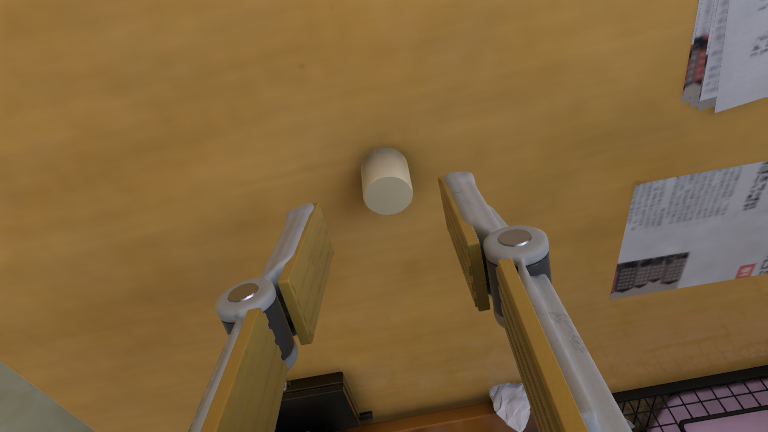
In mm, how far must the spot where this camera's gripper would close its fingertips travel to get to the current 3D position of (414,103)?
87

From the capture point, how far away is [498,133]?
0.802 feet

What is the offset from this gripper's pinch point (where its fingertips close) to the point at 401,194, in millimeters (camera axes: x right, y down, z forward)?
(8, -18, 60)

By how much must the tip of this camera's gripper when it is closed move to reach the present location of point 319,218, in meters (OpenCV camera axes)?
(-0.025, -0.007, 0.008)

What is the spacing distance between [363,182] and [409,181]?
0.077ft

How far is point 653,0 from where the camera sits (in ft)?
0.680

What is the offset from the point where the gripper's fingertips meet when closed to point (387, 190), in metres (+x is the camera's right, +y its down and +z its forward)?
(0.001, -0.020, 0.058)

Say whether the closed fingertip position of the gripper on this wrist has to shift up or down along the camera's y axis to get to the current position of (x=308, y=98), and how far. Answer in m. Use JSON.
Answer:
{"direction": "up", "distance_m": 0.064}

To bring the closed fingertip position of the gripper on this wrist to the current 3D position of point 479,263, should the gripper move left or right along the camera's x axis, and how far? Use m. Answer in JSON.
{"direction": "right", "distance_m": 0.027}

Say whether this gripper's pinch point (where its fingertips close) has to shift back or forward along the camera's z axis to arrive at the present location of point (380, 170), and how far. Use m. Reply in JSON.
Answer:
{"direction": "forward", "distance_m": 0.057}

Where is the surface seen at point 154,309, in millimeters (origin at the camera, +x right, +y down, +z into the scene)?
(-154, 63, 310)

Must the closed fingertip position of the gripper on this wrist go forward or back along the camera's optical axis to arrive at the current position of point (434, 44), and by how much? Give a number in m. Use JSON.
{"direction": "forward", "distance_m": 0.040}

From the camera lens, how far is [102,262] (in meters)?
0.281

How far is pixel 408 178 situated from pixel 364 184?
0.022 meters

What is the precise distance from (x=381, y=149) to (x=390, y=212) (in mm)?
34

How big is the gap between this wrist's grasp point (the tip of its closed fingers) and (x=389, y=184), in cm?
6.0

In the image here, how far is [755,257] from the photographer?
0.323m

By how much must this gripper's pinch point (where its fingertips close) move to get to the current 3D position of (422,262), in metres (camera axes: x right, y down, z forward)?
(0.025, 0.023, 0.129)

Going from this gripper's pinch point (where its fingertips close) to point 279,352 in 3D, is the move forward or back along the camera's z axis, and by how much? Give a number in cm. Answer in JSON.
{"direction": "back", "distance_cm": 4.3}

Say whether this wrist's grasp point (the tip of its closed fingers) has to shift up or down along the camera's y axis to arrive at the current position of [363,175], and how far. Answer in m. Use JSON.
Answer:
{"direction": "up", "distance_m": 0.028}
